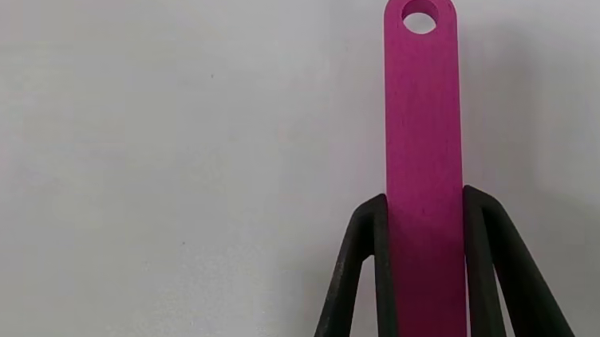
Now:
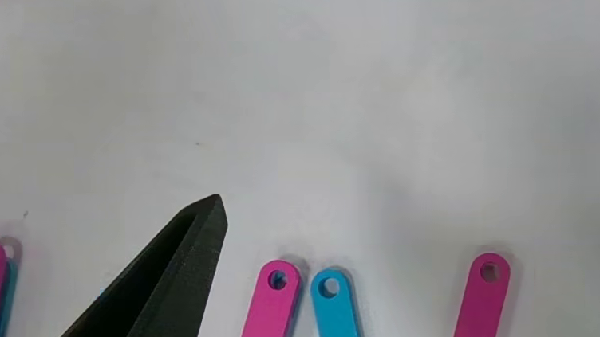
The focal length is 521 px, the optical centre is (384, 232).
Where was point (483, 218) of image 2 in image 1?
out of view
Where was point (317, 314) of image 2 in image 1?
out of view
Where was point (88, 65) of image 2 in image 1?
[179, 182]
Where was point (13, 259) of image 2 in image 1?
out of view
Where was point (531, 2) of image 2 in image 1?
out of view
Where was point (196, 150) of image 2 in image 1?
out of view
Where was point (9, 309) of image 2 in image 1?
out of view
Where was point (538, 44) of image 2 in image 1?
out of view
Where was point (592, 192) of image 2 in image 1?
out of view
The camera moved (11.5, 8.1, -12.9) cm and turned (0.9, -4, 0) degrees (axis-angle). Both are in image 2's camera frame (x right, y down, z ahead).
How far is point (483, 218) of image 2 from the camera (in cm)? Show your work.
In image 1: out of view, so can't triangulate
Depth ≈ 24.3 cm
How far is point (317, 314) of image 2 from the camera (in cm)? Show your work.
In image 1: out of view, so can't triangulate
Depth ≈ 24.0 cm
